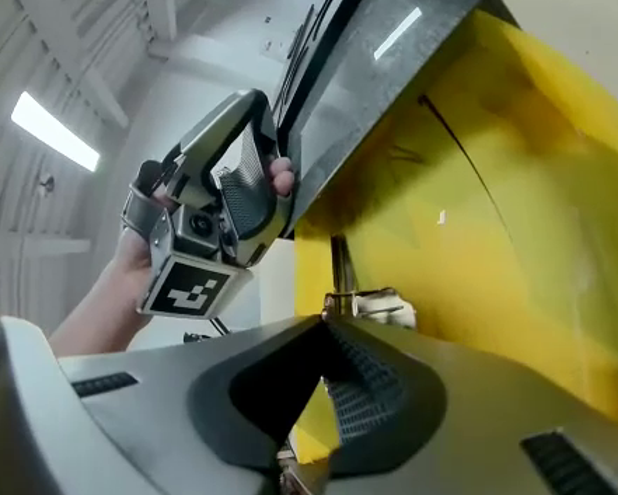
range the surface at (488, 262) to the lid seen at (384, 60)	107 mm
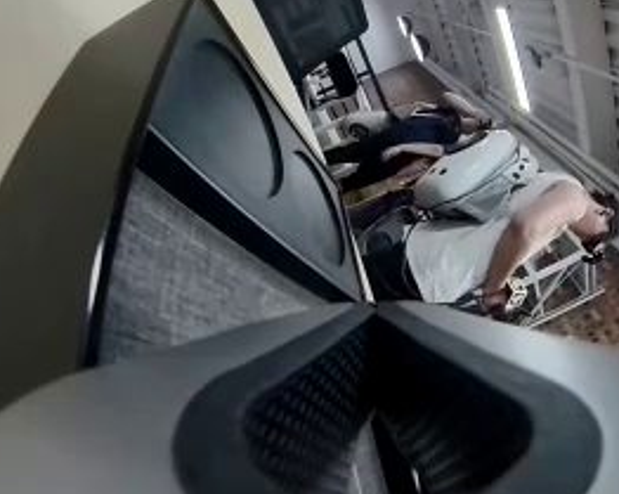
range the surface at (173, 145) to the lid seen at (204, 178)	19 mm
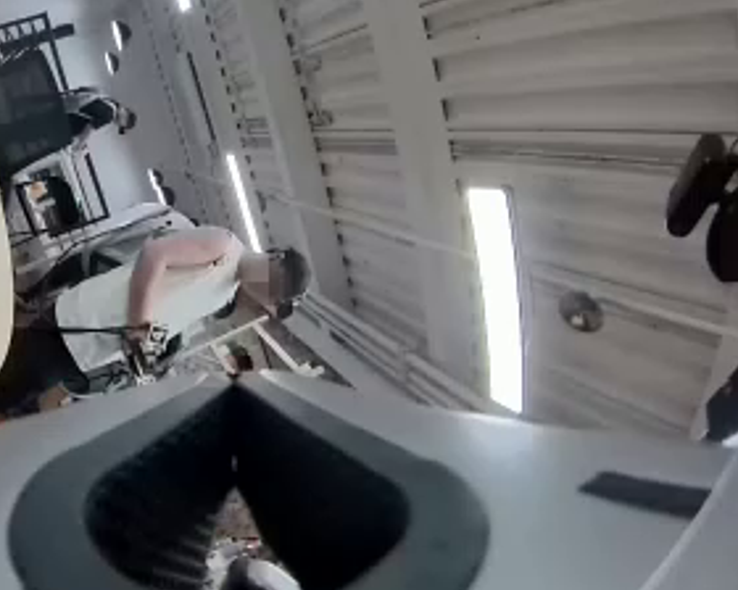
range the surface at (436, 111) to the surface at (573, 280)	1267 mm
